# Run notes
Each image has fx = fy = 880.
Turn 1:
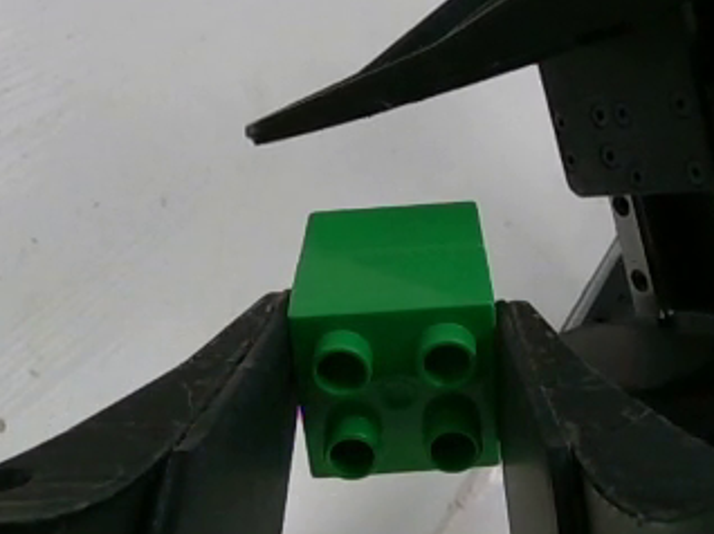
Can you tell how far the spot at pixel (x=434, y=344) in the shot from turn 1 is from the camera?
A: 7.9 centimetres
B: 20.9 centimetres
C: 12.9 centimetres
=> C
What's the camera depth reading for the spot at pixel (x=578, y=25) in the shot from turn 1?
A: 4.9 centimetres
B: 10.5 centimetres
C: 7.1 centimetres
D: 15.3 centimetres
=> D
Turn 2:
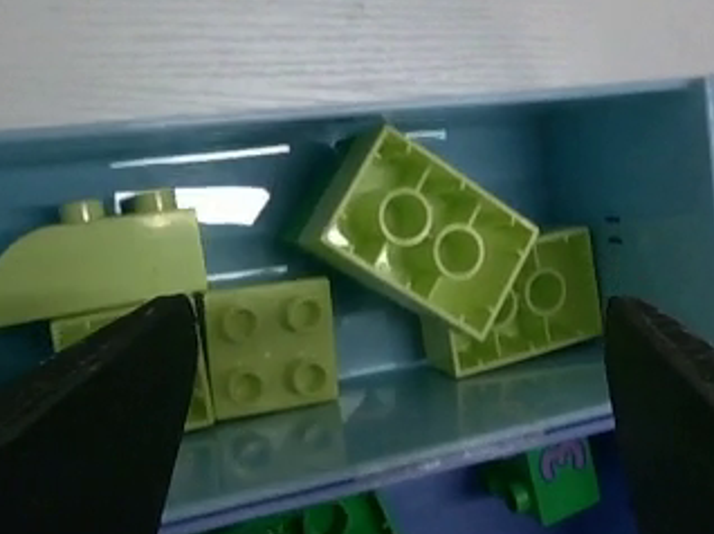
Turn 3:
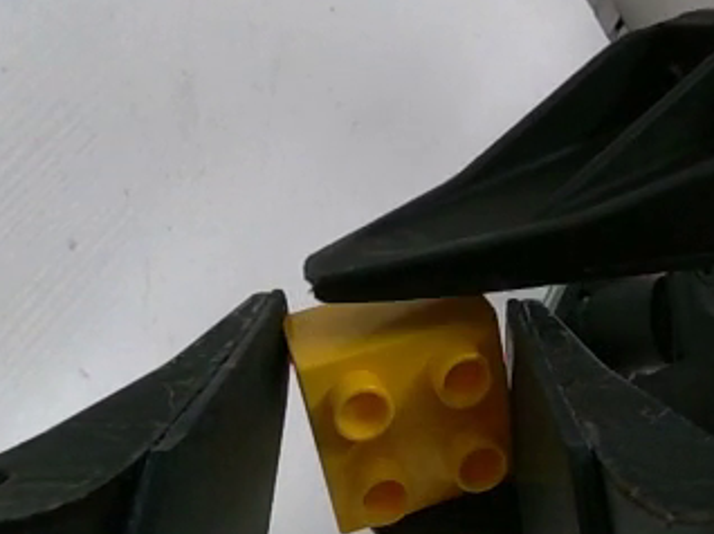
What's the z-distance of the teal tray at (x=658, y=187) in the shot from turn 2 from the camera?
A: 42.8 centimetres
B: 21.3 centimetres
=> B
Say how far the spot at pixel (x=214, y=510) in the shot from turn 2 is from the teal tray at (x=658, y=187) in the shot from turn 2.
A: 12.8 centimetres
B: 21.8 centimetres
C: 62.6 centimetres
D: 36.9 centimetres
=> A
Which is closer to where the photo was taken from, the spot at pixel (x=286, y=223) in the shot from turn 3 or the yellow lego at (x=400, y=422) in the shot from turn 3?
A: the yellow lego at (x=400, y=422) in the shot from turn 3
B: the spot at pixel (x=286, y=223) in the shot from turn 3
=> A
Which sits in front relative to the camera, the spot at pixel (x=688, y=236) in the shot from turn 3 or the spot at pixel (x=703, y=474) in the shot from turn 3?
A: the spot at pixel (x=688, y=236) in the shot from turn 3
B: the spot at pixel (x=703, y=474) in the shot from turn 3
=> B
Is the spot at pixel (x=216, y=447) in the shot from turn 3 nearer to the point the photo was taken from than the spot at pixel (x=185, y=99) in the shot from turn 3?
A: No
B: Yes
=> B
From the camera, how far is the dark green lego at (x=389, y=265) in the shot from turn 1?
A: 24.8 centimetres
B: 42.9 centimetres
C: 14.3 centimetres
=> C
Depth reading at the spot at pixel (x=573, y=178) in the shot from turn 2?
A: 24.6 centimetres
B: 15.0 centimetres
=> A
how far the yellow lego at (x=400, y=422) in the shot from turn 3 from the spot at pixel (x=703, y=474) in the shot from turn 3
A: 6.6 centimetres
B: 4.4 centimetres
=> A
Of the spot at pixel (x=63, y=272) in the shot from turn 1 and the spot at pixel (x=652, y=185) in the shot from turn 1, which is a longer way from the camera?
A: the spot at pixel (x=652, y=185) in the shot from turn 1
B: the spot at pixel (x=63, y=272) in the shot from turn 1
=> B
